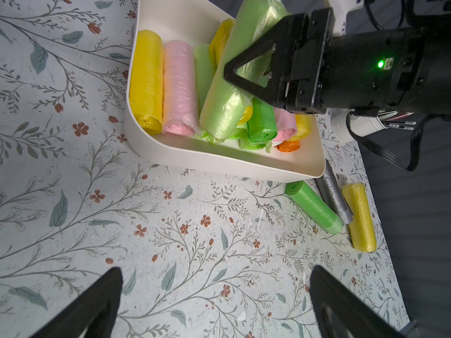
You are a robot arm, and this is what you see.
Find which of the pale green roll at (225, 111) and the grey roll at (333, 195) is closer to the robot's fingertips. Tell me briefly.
closer: the pale green roll

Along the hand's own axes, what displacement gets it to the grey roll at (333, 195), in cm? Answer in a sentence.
Measured from the fingertips in the gripper's own frame, the grey roll at (333, 195) lies 27.5 centimeters to the right, 16.1 centimeters down and 30.0 centimeters forward.

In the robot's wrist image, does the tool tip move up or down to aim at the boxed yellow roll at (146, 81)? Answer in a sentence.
Shift up, then it points at the boxed yellow roll at (146, 81).

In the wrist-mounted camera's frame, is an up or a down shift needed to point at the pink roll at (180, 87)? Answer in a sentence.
Go up.

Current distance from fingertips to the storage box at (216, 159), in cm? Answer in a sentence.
The storage box at (216, 159) is 15.6 centimeters away.

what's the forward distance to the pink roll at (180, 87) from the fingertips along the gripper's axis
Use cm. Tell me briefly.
21.7 centimeters in the pointing direction.

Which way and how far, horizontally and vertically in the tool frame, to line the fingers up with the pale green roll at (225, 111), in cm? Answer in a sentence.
To line the gripper up with the pale green roll at (225, 111) in its own frame, it should move 1.3 centimeters to the right and 4.2 centimeters up.

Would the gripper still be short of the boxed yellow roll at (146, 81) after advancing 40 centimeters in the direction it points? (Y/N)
N

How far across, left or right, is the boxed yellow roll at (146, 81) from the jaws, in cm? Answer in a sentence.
My estimate is 8.5 centimeters to the left.

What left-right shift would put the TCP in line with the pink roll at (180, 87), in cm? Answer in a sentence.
I'd say 4.6 centimeters to the left.

